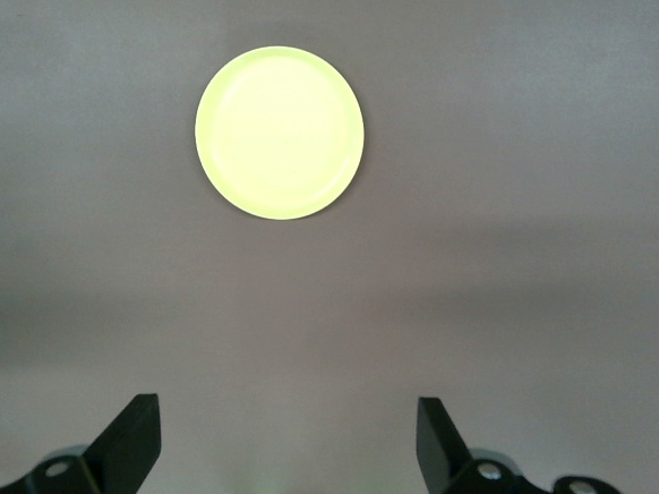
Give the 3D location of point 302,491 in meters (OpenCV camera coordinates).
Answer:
(-0.037, 0.338, 0.601)

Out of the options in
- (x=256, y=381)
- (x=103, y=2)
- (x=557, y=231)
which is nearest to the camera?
(x=103, y=2)

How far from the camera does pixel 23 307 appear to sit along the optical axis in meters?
0.542

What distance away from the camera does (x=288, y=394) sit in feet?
1.858

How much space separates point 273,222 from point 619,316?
443mm

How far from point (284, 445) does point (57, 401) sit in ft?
1.013

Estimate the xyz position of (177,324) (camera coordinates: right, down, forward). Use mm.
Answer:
(-192, 98, 547)

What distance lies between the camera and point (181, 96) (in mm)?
487

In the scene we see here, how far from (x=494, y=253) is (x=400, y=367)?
0.604ft

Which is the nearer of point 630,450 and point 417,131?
point 417,131

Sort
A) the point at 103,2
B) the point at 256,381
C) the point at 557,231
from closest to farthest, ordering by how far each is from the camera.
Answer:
1. the point at 103,2
2. the point at 557,231
3. the point at 256,381

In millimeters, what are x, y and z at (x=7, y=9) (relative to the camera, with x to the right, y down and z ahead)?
(-348, -256, 464)

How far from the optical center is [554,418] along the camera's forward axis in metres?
0.575

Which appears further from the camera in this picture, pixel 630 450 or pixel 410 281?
pixel 630 450

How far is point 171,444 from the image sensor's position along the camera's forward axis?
583 millimetres

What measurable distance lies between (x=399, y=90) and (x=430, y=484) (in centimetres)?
43.6

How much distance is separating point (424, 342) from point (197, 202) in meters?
0.327

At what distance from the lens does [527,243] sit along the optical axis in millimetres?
526

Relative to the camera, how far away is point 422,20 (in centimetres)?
47.0

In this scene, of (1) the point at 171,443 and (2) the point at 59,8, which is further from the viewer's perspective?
(1) the point at 171,443

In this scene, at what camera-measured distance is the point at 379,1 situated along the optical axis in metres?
0.466

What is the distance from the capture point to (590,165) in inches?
19.94

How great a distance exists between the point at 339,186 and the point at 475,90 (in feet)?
0.604
